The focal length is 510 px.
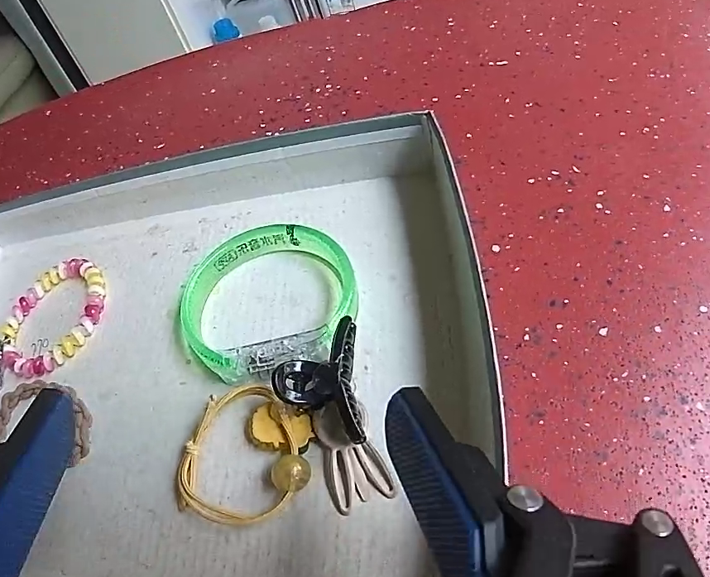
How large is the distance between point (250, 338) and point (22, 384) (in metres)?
0.117

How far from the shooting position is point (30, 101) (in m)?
0.923

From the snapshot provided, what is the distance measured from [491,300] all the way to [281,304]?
0.291 feet

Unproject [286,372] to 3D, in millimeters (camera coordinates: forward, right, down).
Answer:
(171, -23, 29)

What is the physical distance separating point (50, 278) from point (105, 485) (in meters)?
0.130

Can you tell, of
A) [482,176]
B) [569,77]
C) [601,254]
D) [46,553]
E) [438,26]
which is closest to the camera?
[46,553]

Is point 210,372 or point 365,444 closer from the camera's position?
point 365,444

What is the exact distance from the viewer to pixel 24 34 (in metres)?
0.851

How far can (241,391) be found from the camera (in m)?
0.185

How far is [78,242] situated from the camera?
0.877 feet

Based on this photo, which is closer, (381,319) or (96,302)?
(381,319)

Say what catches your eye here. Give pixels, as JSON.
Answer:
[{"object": "yellow cord hair tie", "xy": [232, 462]}, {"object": "green bangle", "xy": [267, 299]}]

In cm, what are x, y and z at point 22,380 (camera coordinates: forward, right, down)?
(21.2, -16.3, 4.9)

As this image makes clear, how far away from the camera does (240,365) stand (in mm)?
186

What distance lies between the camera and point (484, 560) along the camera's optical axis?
0.237ft

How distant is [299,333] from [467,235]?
3.09 inches

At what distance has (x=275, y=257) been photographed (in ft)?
0.763

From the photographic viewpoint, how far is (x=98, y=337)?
222 mm
